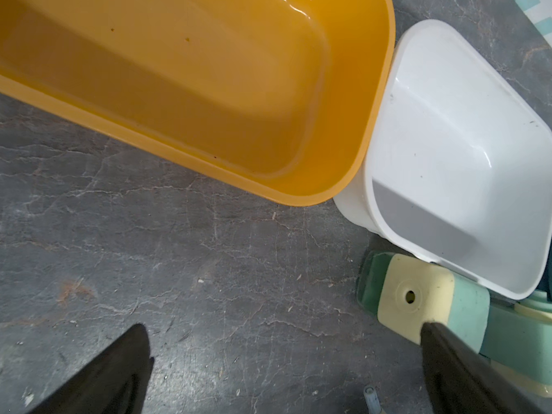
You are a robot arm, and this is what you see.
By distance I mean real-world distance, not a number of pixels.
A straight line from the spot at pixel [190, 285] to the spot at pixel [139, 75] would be 13.6 cm long.
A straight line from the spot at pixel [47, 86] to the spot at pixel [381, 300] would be 26.2 cm long.
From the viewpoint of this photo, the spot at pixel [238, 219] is 20.8 cm away.
